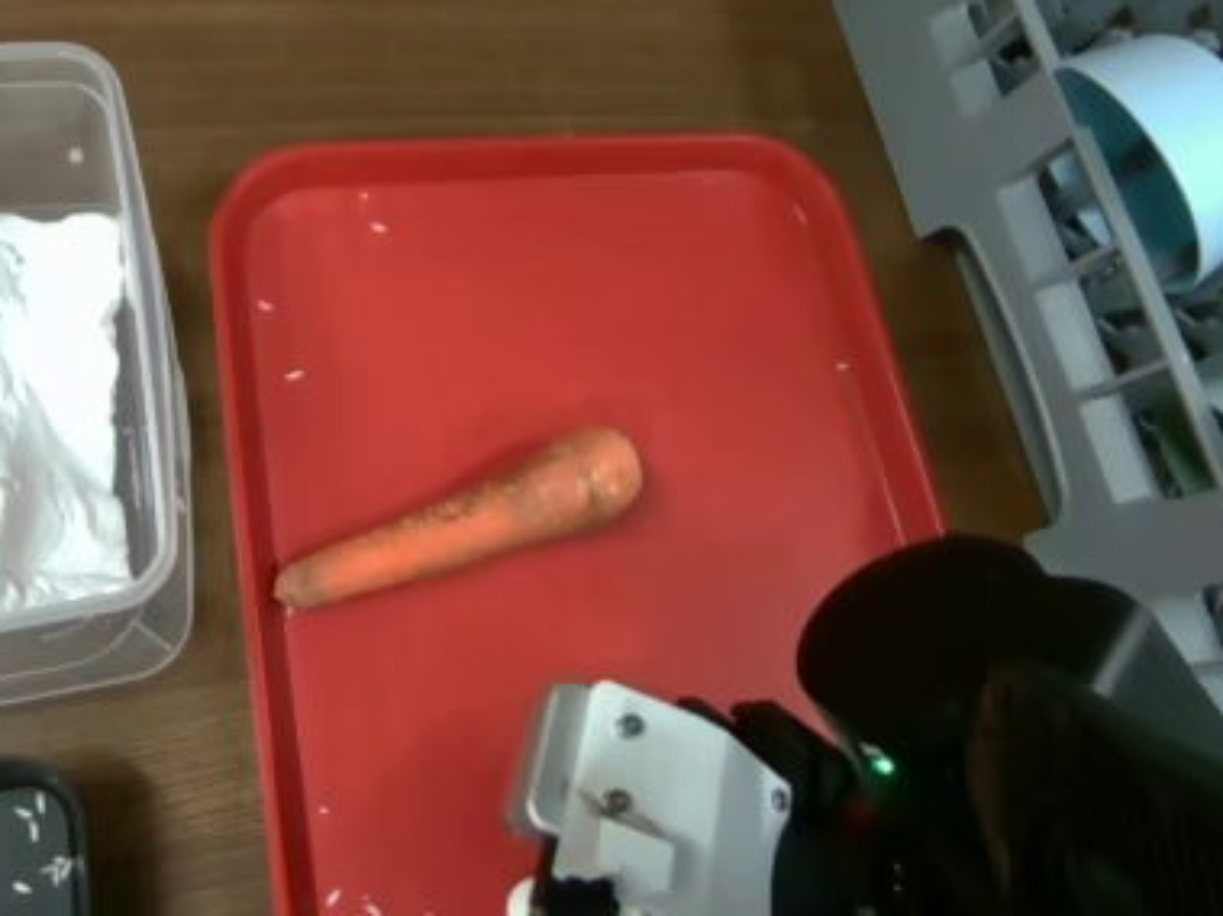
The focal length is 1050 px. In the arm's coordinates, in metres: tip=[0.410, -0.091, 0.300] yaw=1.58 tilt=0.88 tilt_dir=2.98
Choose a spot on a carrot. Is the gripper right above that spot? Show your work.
Carrot: at (576, 485)
Where the gripper would land: (286, 764)
Gap right in the image: about 0.099 m
Gap up in the image: about 0.099 m
Image right, in the arm's axes = (cos(yaw), sin(yaw)) = (cos(1.58), sin(1.58)) = (-0.009, 1.000)
Image up, in the arm's axes = (-sin(yaw), cos(yaw)) = (-1.000, -0.009)
Move = gap right * image right + gap up * image up = 0.099 * (-0.009, 1.000) + 0.099 * (-1.000, -0.009) = (-0.100, 0.098) m
Goal = tip + move = (0.410, -0.091) + (-0.100, 0.098) = (0.310, 0.007) m
Length of the move = sqrt((-0.100)^2 + 0.098^2) = 0.140 m
Lined up (within 0.02 m)? 0.140 >= 0.02, so no
